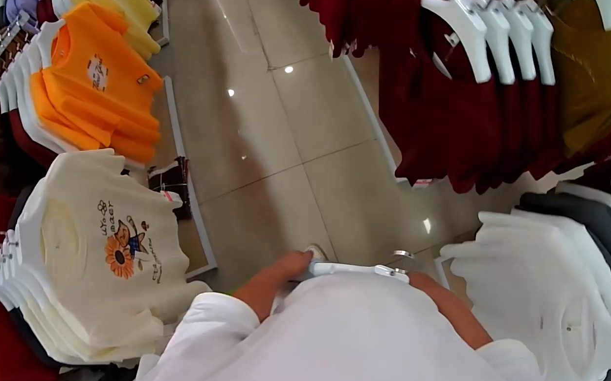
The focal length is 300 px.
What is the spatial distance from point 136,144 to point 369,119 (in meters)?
1.031

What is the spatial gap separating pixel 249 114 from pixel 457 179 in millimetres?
1184

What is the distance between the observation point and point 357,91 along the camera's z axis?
4.623 ft

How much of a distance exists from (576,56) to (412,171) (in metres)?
0.532

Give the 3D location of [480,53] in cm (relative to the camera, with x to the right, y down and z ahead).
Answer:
(24.6, -21.2, 35.2)

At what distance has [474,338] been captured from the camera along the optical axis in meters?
0.374

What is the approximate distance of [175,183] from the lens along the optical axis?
4.479 ft

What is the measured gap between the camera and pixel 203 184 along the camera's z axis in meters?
1.402

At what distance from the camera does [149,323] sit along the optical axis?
20.58 inches

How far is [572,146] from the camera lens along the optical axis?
387mm

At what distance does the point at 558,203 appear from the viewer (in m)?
0.384

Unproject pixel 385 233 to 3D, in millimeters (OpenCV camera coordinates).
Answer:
(373, 201, 1364)

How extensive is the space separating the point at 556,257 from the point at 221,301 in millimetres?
505

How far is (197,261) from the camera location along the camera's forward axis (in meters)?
1.281

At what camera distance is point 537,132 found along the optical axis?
0.399 meters

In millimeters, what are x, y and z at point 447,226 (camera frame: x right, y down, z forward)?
(655, 159, 1279)
